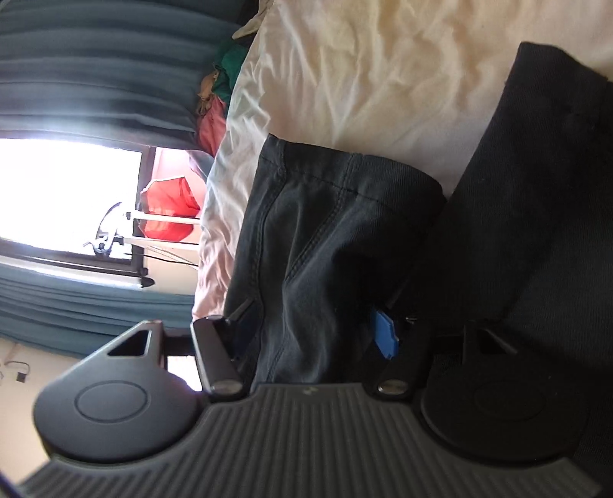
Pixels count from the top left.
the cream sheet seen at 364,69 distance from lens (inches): 9.1
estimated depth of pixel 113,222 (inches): 44.0
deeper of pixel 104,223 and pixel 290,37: pixel 104,223
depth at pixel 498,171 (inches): 3.9
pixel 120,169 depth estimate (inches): 60.4
